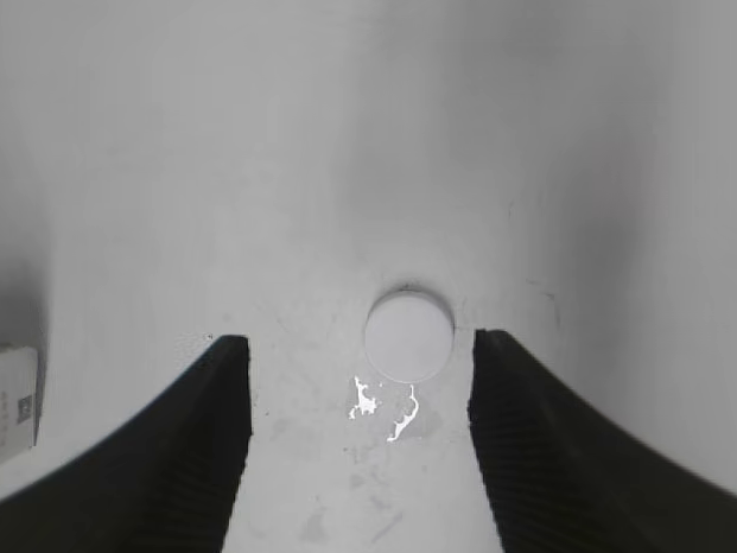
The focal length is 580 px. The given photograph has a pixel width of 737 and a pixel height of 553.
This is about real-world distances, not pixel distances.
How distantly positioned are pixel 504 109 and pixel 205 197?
0.133m

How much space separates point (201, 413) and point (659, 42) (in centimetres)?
22.3

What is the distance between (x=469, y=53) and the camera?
0.766ft

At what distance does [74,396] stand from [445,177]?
0.648 ft

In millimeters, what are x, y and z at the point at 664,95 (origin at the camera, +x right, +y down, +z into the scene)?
(115, -71, 227)

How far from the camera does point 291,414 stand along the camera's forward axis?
0.863 ft

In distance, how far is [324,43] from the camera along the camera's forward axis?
240mm

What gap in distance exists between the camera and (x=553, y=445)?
7.9 centimetres

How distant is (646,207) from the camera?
0.234 metres

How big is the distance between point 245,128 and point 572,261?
0.488 ft

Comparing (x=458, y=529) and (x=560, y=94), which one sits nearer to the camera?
(x=560, y=94)

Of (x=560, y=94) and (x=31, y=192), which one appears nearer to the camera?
(x=560, y=94)

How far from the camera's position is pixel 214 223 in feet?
0.840

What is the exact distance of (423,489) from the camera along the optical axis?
0.260m

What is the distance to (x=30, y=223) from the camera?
26.6 cm

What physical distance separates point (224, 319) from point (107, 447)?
185 mm

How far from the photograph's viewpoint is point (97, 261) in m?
0.265

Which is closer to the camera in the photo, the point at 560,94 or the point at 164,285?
the point at 560,94

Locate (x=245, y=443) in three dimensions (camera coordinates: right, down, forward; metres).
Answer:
(-0.025, 0.033, 0.118)

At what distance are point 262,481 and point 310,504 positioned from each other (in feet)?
0.078

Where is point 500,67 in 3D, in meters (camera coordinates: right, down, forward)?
(0.053, -0.085, 0.233)
